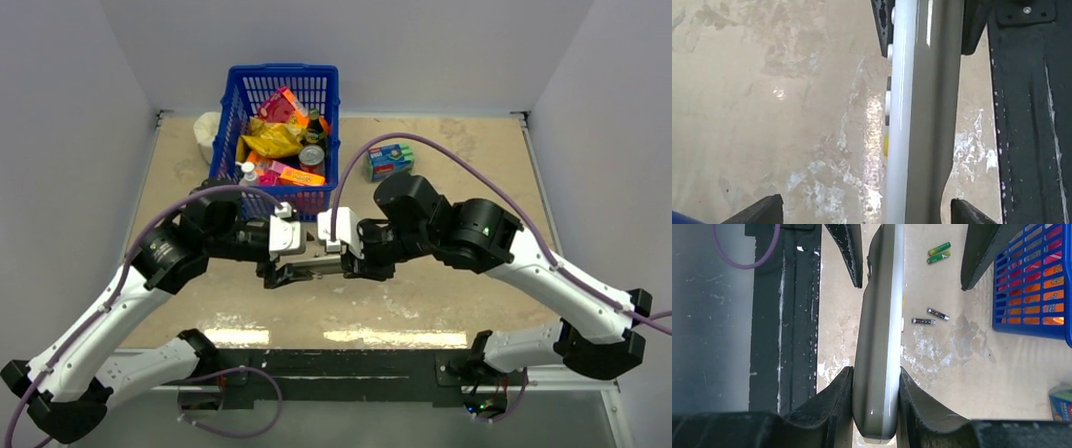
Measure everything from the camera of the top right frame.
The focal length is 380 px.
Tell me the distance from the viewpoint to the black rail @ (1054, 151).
Depth: 16.3 inches.
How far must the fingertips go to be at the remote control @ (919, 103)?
2.2 inches from the fingertips.
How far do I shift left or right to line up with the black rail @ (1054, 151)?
Best guess: 7.7 inches right.
